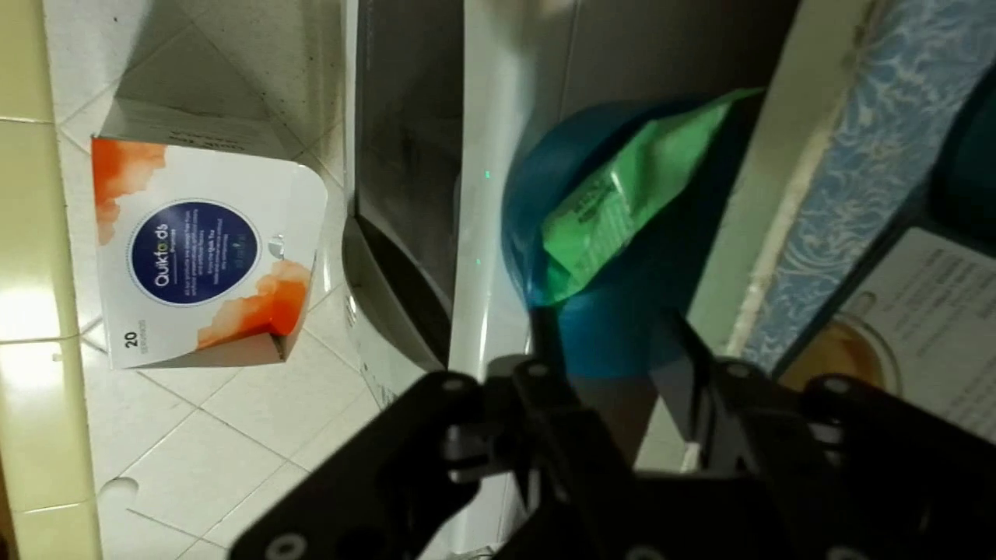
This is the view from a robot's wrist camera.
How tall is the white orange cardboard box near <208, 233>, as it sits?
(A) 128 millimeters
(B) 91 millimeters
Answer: A
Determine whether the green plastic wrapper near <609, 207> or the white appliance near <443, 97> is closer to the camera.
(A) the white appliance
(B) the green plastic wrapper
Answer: B
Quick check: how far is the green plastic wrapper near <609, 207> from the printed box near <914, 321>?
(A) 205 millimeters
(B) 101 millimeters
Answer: B
